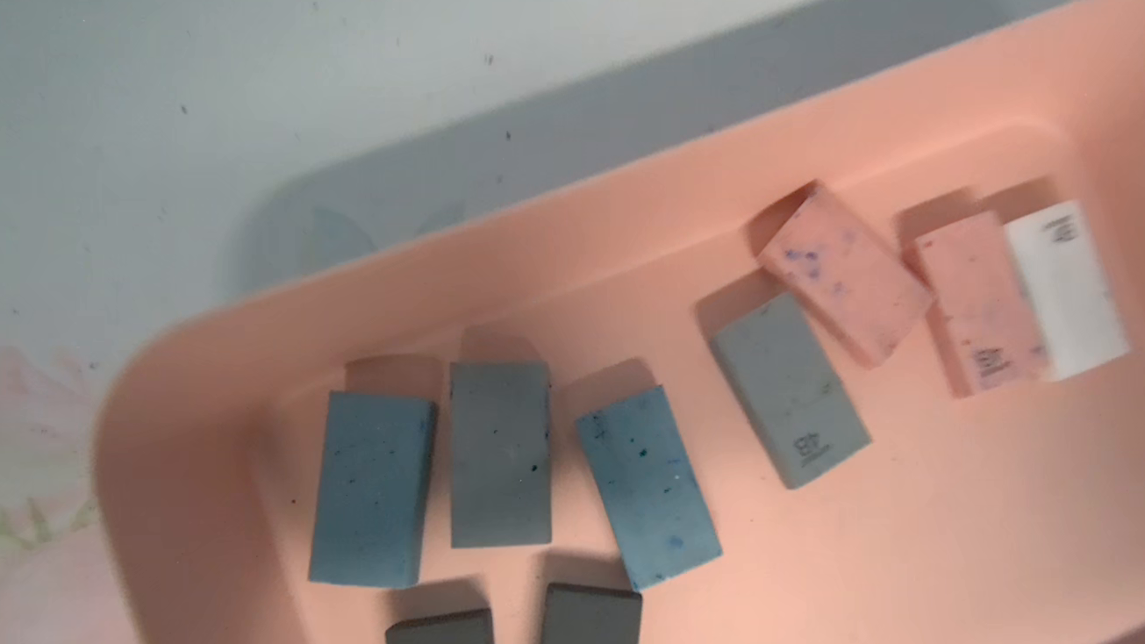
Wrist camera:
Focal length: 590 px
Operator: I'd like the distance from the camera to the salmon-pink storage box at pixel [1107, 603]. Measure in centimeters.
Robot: 17.2 centimeters
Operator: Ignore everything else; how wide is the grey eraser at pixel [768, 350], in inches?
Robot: 1.1 inches
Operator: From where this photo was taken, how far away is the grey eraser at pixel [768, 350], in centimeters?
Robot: 16.0 centimeters
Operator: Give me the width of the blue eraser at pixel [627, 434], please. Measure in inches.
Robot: 1.0 inches
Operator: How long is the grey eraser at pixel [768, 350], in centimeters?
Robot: 4.5 centimeters
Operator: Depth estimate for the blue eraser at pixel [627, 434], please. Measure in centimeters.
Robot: 15.6 centimeters
